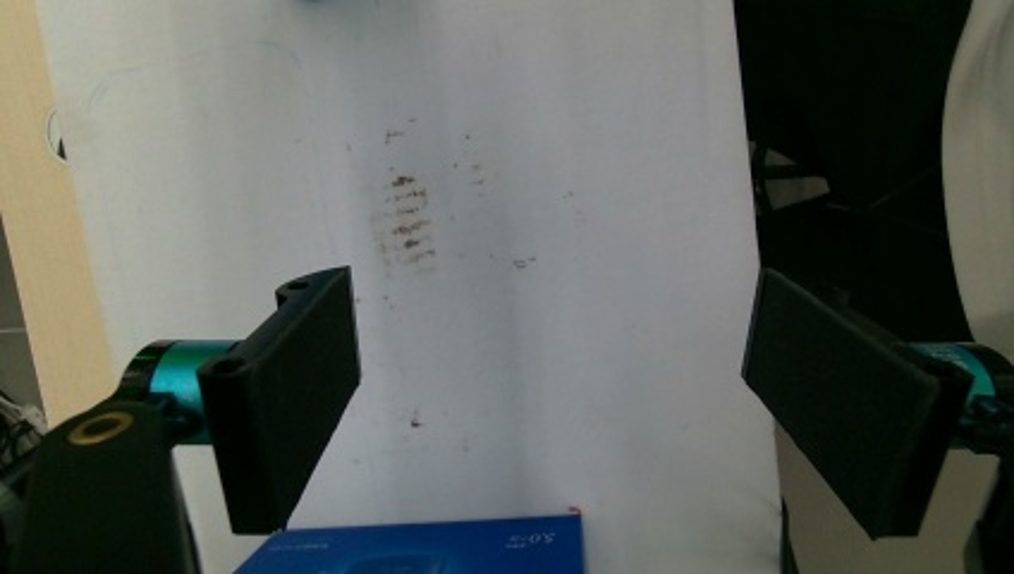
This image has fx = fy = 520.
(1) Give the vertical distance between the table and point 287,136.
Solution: 0.0 centimetres
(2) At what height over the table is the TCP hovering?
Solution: 25.6 centimetres
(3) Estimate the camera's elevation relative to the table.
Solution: 36.9 centimetres
